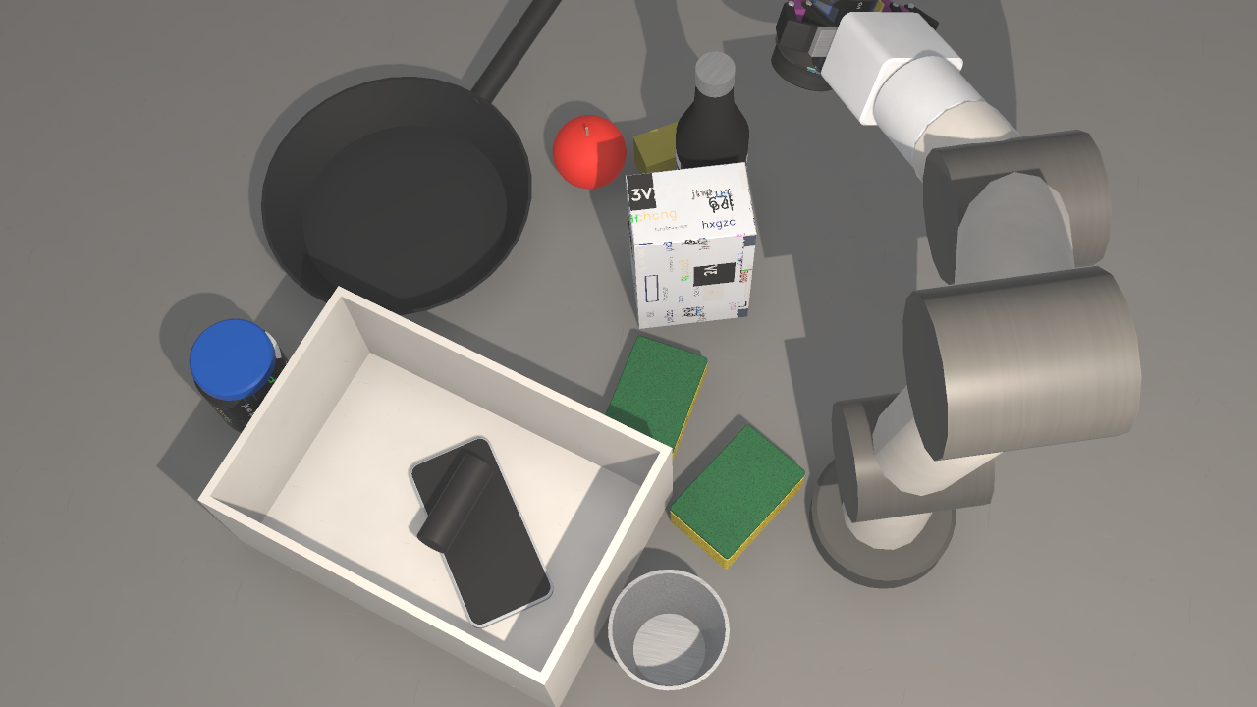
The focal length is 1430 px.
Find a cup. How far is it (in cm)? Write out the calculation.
Pixel: (669, 629)
Edges: (626, 587), (711, 672)
Apparent size = √((711 - 626)² + (672 - 587)²) = 120 px
Real size ≈ 9.6 cm
Distance from the camera = focal length × real size / apparent size = 1430 × 9.6 / 120 = 114.4 cm
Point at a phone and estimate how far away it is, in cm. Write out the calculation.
Pixel: (486, 540)
Edges: (451, 545), (522, 514)
Apparent size = √((522 - 451)² + (545 - 514)²) = 77 px
Real size ≈ 6.3 cm
Distance from the camera = focal length × real size / apparent size = 1430 × 6.3 / 77 = 117.0 cm
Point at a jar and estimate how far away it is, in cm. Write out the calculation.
Pixel: (236, 368)
Edges: (208, 401), (258, 326)
Apparent size = √((258 - 208)² + (401 - 326)²) = 90 px
Real size ≈ 7.2 cm
Distance from the camera = focal length × real size / apparent size = 1430 × 7.2 / 90 = 114.4 cm
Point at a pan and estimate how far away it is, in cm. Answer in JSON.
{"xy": [404, 186], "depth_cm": 131.2}
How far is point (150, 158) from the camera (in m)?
1.337
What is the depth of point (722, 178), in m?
1.127
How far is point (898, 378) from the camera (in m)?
1.229
